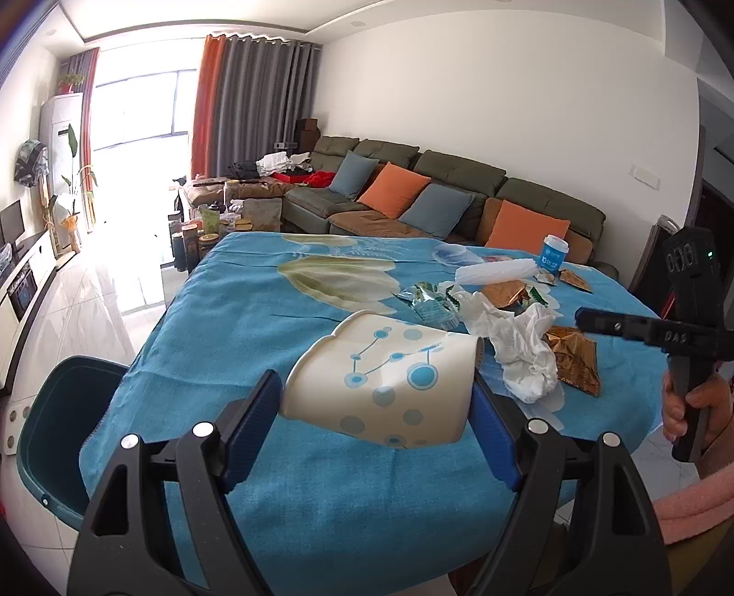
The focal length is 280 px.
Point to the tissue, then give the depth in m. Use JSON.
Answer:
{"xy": [523, 349], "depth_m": 0.232}

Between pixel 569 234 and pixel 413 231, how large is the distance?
2.979 ft

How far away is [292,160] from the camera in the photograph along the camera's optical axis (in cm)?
272.7

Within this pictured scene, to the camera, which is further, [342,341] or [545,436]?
[342,341]

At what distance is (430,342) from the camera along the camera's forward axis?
12.3 centimetres

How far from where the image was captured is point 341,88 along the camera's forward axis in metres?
2.638

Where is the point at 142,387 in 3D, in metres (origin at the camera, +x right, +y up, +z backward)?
(-0.168, -0.067, -0.151)

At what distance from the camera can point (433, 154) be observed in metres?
1.878

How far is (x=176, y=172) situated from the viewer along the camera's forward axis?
294.0 centimetres

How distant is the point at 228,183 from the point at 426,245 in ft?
5.125

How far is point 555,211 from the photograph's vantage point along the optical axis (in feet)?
4.252

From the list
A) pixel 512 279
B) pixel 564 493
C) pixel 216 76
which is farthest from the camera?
pixel 216 76

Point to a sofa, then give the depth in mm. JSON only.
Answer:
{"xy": [457, 171], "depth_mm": 1728}

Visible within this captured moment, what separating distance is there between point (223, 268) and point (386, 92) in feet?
8.870

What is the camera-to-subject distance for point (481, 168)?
64.32 inches

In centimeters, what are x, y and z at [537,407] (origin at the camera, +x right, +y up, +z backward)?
(14.7, -9.7, -20.2)

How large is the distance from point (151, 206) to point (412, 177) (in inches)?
128.66

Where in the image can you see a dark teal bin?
(51, 427)

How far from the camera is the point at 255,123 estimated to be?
283.5 centimetres

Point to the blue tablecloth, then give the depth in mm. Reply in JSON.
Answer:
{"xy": [275, 482], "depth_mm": 127}

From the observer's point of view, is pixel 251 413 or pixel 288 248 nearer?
pixel 251 413
